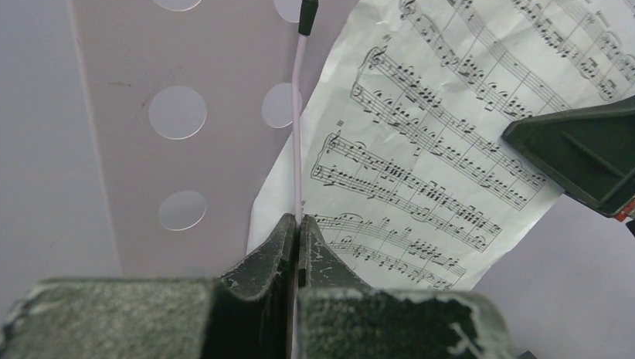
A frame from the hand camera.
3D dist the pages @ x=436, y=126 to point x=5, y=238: 0.561 m
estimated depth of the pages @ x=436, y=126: 0.198 m
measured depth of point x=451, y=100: 0.194 m
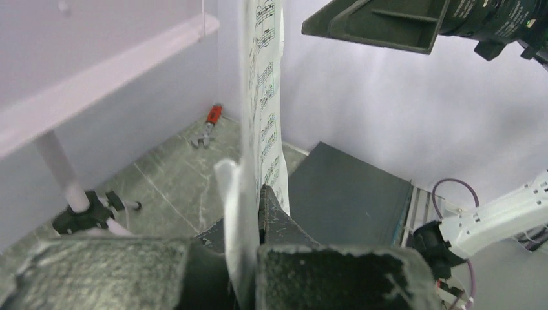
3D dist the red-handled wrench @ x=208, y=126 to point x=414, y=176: 0.650 m
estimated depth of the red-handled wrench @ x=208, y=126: 0.911 m
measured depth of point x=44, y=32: 0.189 m
